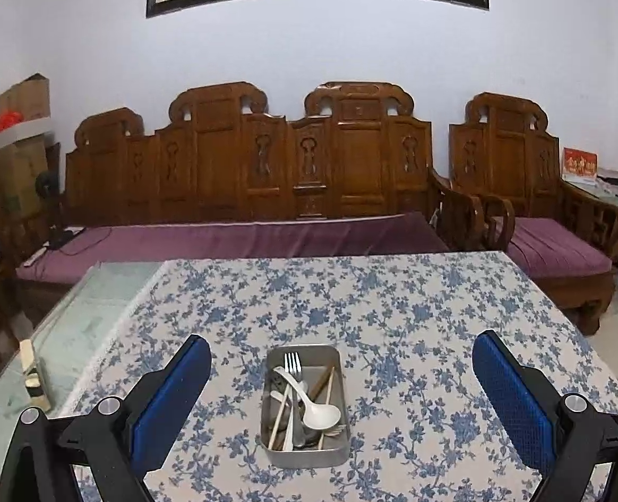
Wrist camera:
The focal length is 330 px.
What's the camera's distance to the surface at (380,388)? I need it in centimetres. About 51.1 centimetres
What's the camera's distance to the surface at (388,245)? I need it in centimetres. About 124.0 centimetres
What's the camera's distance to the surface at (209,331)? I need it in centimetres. About 66.5 centimetres
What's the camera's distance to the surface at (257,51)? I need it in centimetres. About 135.9 centimetres
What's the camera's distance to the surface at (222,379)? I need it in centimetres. About 54.5 centimetres
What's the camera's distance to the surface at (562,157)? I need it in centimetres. About 138.5 centimetres
